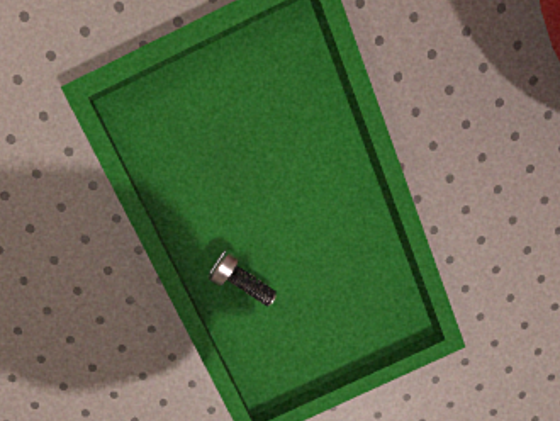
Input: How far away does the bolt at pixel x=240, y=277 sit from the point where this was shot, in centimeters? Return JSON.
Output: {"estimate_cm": 18.7}
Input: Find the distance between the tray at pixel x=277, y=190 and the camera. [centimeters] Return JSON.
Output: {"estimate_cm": 19.8}
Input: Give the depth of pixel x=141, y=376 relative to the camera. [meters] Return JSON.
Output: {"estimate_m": 0.196}
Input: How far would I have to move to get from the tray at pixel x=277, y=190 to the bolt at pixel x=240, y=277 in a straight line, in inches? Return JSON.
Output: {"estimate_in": 1.5}
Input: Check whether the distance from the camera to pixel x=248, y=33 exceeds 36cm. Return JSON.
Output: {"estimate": false}
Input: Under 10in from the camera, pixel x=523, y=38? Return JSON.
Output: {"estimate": true}
